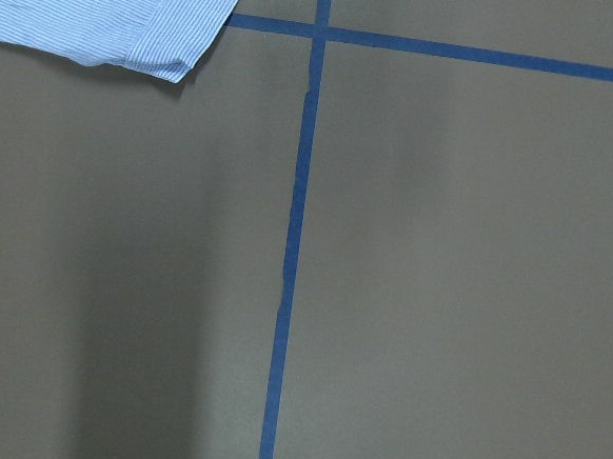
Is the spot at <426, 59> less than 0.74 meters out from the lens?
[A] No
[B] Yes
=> [B] Yes
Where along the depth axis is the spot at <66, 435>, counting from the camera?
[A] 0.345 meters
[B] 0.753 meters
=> [A] 0.345 meters
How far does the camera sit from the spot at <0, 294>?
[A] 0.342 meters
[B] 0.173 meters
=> [A] 0.342 meters
